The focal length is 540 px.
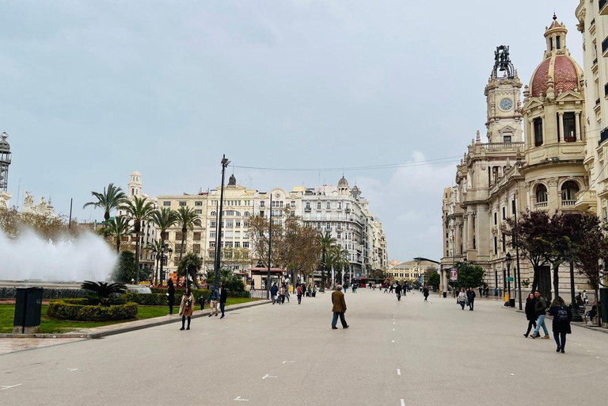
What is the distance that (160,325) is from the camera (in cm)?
2100

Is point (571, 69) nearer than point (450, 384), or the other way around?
point (450, 384)

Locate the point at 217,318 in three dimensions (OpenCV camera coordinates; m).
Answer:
(-4.01, 5.33, 25.20)

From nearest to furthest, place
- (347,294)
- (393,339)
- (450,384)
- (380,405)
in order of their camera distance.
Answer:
(380,405) → (450,384) → (393,339) → (347,294)

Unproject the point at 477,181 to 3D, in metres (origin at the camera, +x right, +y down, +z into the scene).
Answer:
(24.50, -3.07, 76.75)

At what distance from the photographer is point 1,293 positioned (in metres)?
30.8

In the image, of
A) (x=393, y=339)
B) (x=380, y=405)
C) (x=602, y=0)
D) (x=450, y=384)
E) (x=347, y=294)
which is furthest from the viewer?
(x=347, y=294)

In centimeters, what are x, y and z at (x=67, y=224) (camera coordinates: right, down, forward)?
(-3380, 311, 7788)

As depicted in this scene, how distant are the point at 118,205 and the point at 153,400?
2015 inches

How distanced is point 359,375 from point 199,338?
756cm

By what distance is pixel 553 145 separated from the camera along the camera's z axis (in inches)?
1917

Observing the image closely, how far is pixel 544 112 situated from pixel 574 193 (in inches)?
311

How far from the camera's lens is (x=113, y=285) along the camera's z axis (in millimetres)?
22219

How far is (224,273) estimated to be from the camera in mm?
53625

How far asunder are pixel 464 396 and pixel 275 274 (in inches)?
1987

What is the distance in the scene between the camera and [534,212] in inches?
1391

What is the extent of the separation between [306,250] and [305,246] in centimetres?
91

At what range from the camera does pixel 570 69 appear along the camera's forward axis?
5238cm

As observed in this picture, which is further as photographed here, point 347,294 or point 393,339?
point 347,294

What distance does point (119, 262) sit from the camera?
184ft

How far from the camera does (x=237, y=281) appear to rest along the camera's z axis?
156 ft

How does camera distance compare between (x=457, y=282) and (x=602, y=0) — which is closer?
(x=602, y=0)

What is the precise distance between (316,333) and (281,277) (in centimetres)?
4595
